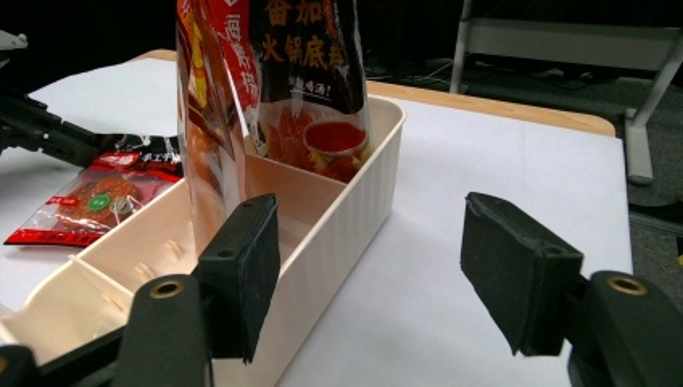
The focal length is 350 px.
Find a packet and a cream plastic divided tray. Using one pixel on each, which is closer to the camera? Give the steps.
Packet: at (136, 170), depth ≈ 34.5 cm
Cream plastic divided tray: at (332, 213), depth ≈ 17.1 cm
Compare the depths: 17.1 < 34.5
Answer: cream plastic divided tray
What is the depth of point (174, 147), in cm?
37.0
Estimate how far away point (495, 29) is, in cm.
150.3
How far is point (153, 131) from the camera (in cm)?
42.6
